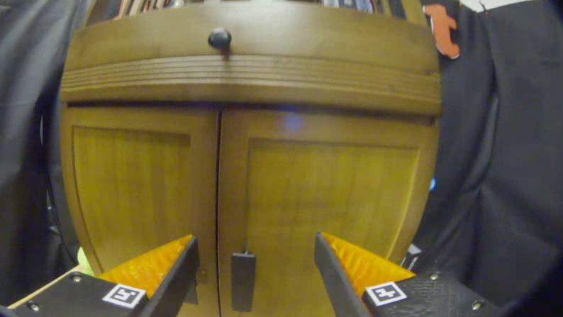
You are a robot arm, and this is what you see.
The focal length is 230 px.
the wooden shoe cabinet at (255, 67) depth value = 250 millimeters
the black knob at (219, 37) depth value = 226 millimeters
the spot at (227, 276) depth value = 312 millimeters
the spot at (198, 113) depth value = 267 millimeters
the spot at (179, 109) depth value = 265 millimeters
